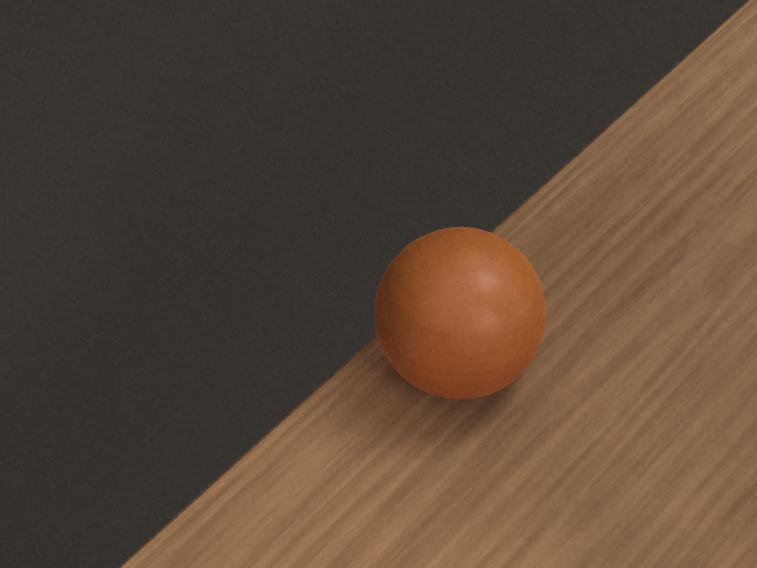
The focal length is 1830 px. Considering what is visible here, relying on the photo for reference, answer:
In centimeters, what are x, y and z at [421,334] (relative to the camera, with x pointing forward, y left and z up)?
(68.3, -1.6, -1.9)

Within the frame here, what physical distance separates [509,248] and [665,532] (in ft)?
0.400

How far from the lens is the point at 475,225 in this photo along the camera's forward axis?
1.248m

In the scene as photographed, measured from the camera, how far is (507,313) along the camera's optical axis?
0.682 m

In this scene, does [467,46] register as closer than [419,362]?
No

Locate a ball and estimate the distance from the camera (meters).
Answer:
(460,313), 0.678 meters

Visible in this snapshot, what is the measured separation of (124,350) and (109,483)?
9.4cm

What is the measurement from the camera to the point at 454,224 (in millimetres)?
1221

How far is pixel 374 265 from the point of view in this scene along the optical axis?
45.43 inches

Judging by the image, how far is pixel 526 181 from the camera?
128.3cm

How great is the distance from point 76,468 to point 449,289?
0.368 meters

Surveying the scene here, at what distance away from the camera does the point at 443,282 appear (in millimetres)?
681

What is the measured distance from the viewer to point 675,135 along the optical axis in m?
0.840

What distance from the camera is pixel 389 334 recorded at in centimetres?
69.4

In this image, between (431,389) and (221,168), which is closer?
(431,389)

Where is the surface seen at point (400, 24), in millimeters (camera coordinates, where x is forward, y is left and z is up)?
(1036, -12, 147)

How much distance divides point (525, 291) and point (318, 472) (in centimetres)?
10.5

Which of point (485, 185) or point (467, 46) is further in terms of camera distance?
point (485, 185)
